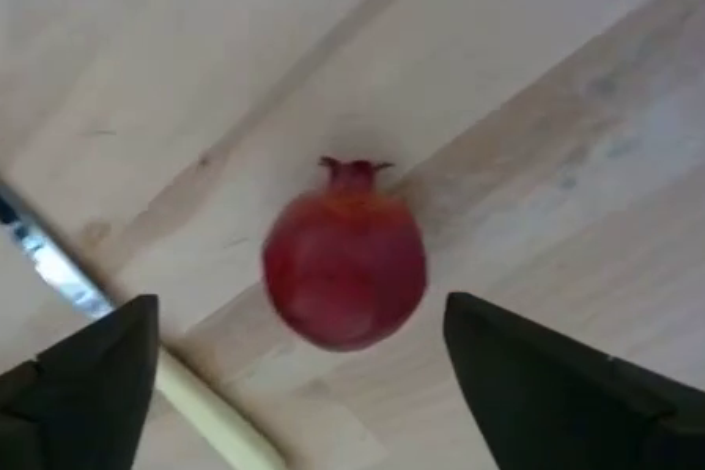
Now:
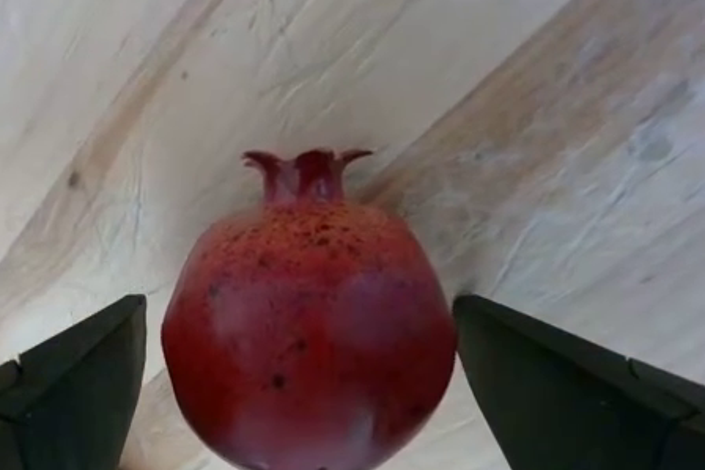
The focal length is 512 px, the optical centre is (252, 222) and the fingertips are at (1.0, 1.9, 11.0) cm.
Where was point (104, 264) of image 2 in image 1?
[216, 218]
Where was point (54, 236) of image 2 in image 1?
[185, 196]
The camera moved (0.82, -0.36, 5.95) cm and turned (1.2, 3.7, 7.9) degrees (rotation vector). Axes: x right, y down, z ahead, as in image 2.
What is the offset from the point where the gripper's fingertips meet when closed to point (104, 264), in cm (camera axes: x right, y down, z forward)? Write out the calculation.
Match in image 1: (216, 218)
Lens distortion: small
Without the rotation = (216, 218) rotated by (-1.2, -3.7, -7.9) degrees = (183, 236)
Parallax in x = 183 - 104 = 79 px
Pixels from centre = 183 - 252 = -69 px
Depth = (focal length * move right - pixels from centre * move ahead) / parallax = (512 * 0.82 - (-69) * 5.95) / 79 = (419.84 - (-410.55)) / 79 = 830.39 / 79 = 10.5 cm
Right of the camera = (x - centre x) * depth / focal length = (104 - 252) * 10.5 / 512 = -3.0 cm
Down from the camera = (y - centre y) * depth / focal length = (264 - 222) * 10.5 / 512 = 0.9 cm
From the fingertips = (right, down, depth) - fingertips = (-3.0, 0.9, 10.5) - (1.0, 1.9, 11.0) = (-4.0, -1.0, -0.5) cm
Would the fingertips close on that exact spot? maybe
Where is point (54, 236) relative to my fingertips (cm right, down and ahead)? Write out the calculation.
Match in image 1: (185, 196)
Lens distortion: small
Without the rotation = (185, 196) rotated by (-1.2, -3.7, -7.9) degrees = (149, 218)
Parallax in x = 149 - 54 = 95 px
Pixels from centre = 149 - 252 = -103 px
Depth = (focal length * move right - pixels from centre * move ahead) / parallax = (512 * 0.82 - (-103) * 5.95) / 95 = (419.84 - (-612.85)) / 95 = 1032.69 / 95 = 10.9 cm
Right of the camera = (x - centre x) * depth / focal length = (54 - 252) * 10.9 / 512 = -4.2 cm
Down from the camera = (y - centre y) * depth / focal length = (236 - 222) * 10.9 / 512 = 0.3 cm
From the fingertips = (right, down, depth) - fingertips = (-4.2, 0.3, 10.9) - (1.0, 1.9, 11.0) = (-5.2, -1.6, -0.1) cm
Would the fingertips close on that exact spot? no
